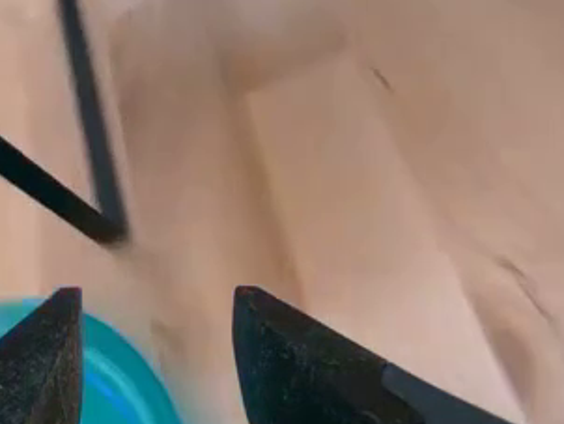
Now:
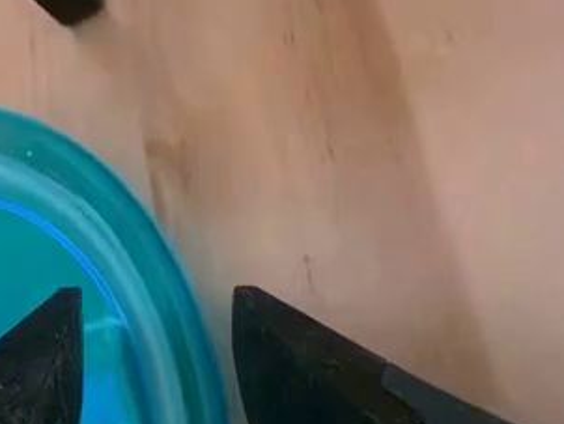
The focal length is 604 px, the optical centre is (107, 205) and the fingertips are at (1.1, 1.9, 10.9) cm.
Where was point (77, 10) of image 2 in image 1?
[110, 237]
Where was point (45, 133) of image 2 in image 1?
[92, 319]
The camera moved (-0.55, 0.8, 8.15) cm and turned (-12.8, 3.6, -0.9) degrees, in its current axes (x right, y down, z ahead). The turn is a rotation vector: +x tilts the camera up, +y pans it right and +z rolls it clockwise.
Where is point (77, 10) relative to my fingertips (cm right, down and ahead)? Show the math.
In image 1: (110, 237)
Lens distortion: small
Corrected for the turn = (110, 237) rotated by (12.8, -3.6, 0.9) degrees = (72, 101)
Disparity in y = 101 - 10 = 91 px
Pixels from centre = 101 - 205 = -104 px
Depth = (focal length × move down - pixels from centre × move ahead) / disparity = (604 × 0.8 - (-104) × 8.15) / 91 = (483.2 - (-847.6)) / 91 = 1330.8 / 91 = 14.6 cm
Right of the camera = (x - centre x) × depth / focal length = (77 - 107) × 14.6 / 604 = -0.7 cm
Down from the camera = (y - centre y) × depth / focal length = (10 - 205) × 14.6 / 604 = -4.7 cm
From the fingertips = (right, down, depth) - fingertips = (-0.7, -4.7, 14.6) - (1.1, 1.9, 10.9) = (-1.8, -6.6, 3.7) cm
If I closed now, would that point be between the fingertips? no
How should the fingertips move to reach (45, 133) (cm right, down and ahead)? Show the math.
In image 1: (92, 319)
Lens distortion: small
Corrected for the turn = (92, 319) rotated by (12.8, -3.6, 0.9) degrees = (54, 182)
Disparity in y = 182 - 133 = 49 px
Pixels from centre = 182 - 205 = -23 px
Depth = (focal length × move down - pixels from centre × move ahead) / disparity = (604 × 0.8 - (-23) × 8.15) / 49 = (483.2 - (-187.45)) / 49 = 670.65 / 49 = 13.7 cm
Right of the camera = (x - centre x) × depth / focal length = (45 - 107) × 13.7 / 604 = -1.4 cm
Down from the camera = (y - centre y) × depth / focal length = (133 - 205) × 13.7 / 604 = -1.6 cm
From the fingertips = (right, down, depth) - fingertips = (-1.4, -1.6, 13.7) - (1.1, 1.9, 10.9) = (-2.5, -3.5, 2.8) cm
If I closed now, would that point be between the fingertips? no
